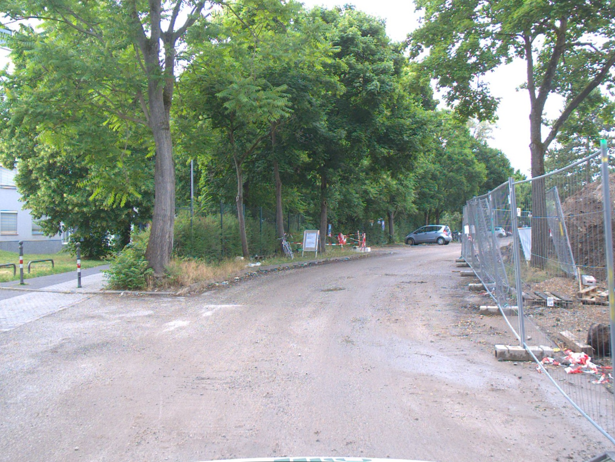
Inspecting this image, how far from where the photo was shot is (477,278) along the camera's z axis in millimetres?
16376

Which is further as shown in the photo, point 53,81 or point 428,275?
point 428,275

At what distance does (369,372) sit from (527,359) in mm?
1943

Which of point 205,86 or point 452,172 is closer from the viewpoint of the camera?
point 205,86

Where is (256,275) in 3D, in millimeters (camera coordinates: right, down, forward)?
(-1492, 1252, 18252)

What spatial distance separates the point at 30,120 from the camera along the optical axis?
13.7 meters

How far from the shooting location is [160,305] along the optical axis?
1220 centimetres

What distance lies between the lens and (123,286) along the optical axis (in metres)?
14.0

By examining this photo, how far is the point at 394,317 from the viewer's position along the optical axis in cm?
1042

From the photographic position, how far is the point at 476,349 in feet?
25.8

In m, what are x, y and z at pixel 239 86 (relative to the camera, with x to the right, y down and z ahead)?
(-1.74, -3.49, 15.74)

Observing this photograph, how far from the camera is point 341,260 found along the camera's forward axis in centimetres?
2601

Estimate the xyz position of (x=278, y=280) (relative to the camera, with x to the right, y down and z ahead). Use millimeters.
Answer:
(-795, 1293, 16902)

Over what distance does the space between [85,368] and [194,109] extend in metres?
12.3

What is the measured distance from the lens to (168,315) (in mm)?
10854

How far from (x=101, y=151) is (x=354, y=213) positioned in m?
30.9

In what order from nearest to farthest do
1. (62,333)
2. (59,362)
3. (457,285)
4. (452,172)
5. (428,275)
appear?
(59,362) → (62,333) → (457,285) → (428,275) → (452,172)

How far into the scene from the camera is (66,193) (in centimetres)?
2832

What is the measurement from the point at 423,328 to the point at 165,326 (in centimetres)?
395

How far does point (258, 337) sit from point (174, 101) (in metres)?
10.2

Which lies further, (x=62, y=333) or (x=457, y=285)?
(x=457, y=285)

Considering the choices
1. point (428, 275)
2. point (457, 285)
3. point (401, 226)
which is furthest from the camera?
point (401, 226)

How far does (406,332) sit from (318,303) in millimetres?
3514
